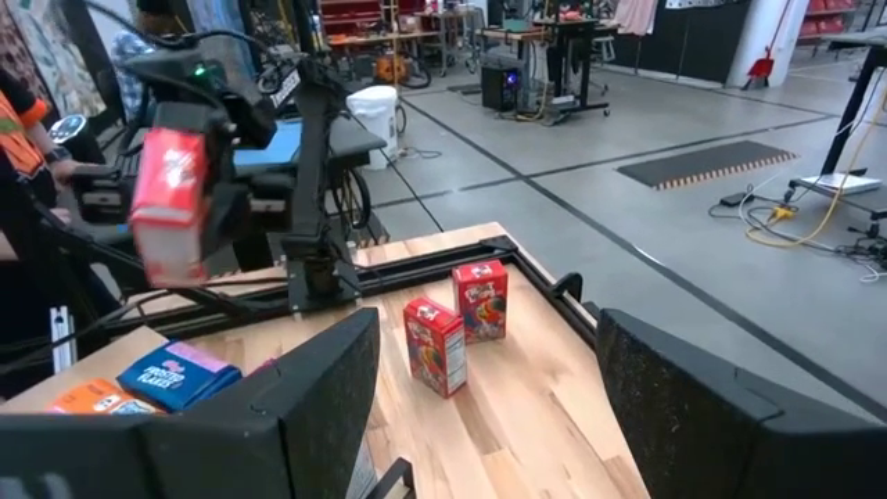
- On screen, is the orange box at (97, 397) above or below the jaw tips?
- Below.
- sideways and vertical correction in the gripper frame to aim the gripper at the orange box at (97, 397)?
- Left by 225 millimetres and down by 122 millimetres.
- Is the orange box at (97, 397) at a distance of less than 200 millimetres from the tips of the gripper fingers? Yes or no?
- No.
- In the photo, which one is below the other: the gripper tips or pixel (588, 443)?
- Pixel (588, 443).
